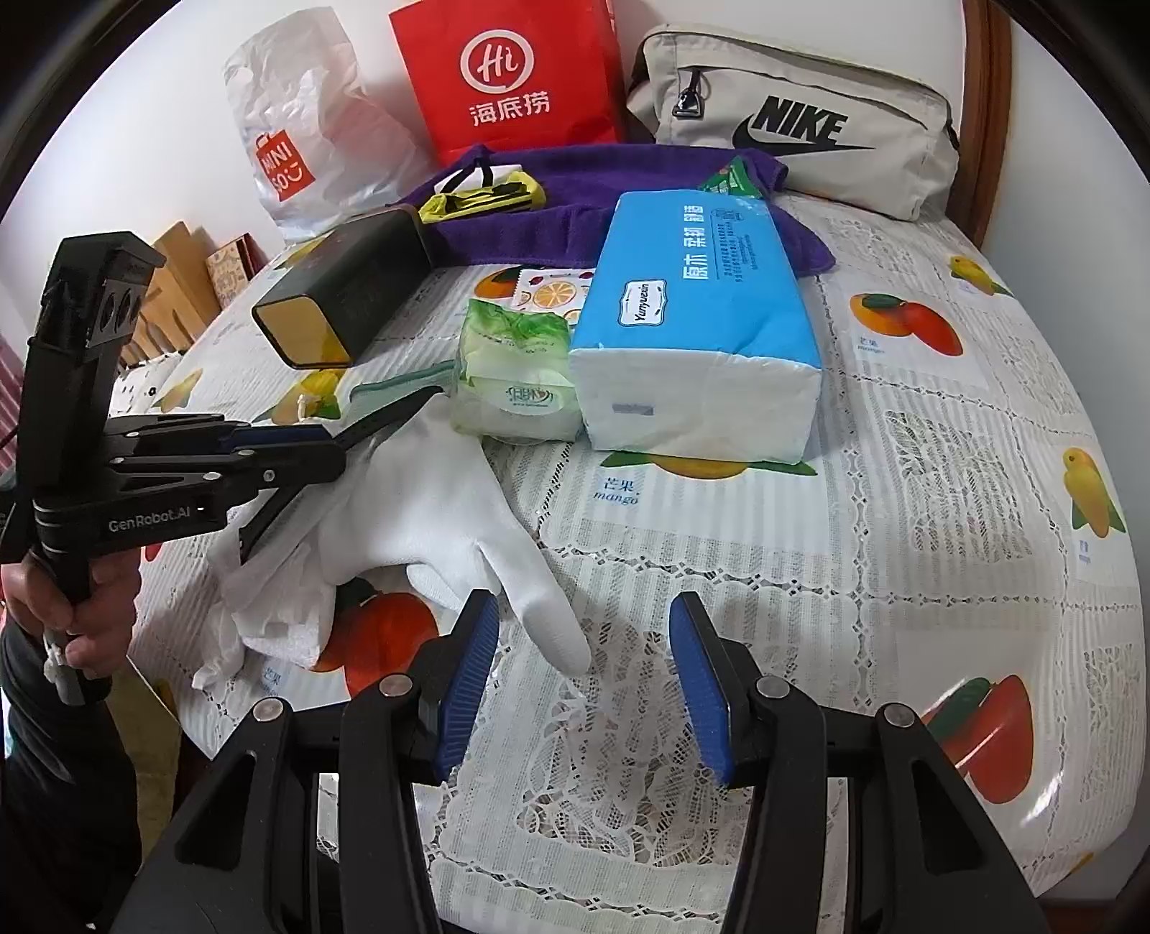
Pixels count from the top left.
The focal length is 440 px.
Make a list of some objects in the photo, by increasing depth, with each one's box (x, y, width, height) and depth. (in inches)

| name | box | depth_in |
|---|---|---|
| blue tissue pack | [569, 190, 253, 273] | 5.3 |
| green tissue pack | [452, 299, 130, 144] | 6.8 |
| black box | [252, 205, 181, 164] | 8.5 |
| yellow pouch | [419, 170, 127, 54] | 11.9 |
| purple towel | [404, 144, 431, 133] | 14.2 |

